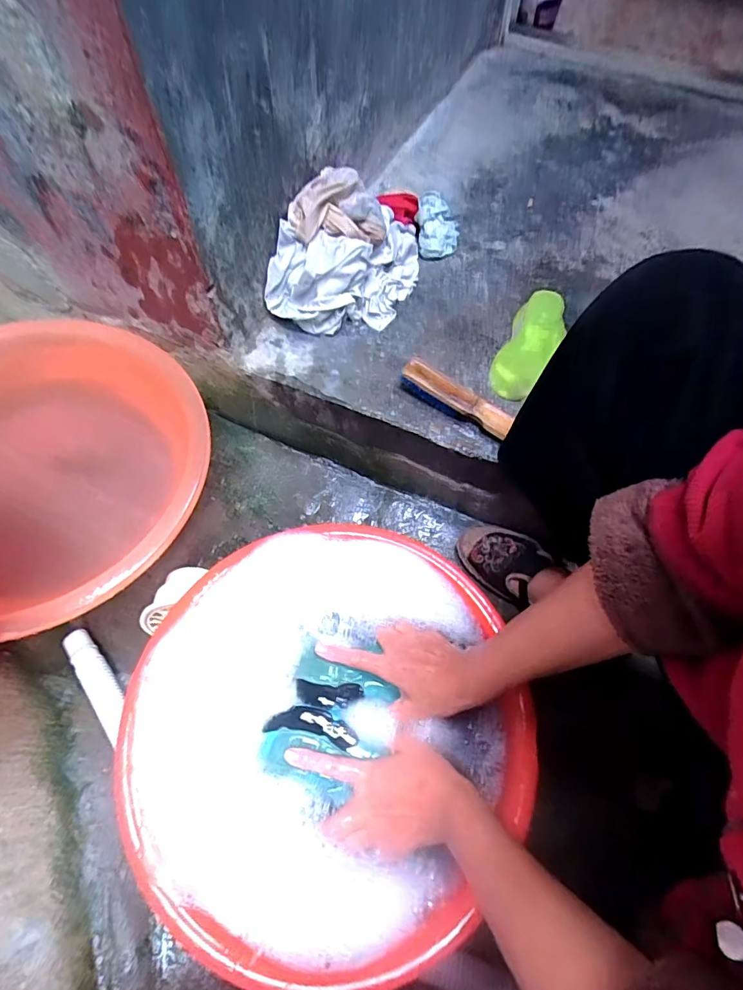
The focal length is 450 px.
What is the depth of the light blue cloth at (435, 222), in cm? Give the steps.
Edges: (434, 191), (436, 261)
Physical size ≈ 12.7 cm
Apparent size = √((436 − 434)² + (261 − 191)²) = 70 px
Distance = focal length × physical size ÷ apparent size = 450 × 12.7 ÷ 70 = 81.6 cm
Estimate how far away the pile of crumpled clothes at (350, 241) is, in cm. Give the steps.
Edges: (332, 167), (332, 335)
Physical size ≈ 26.7 cm
Apparent size = 335 − 167 = 168 px
Distance = focal length × physical size ÷ apparent size = 450 × 26.7 ÷ 168 = 71.5 cm
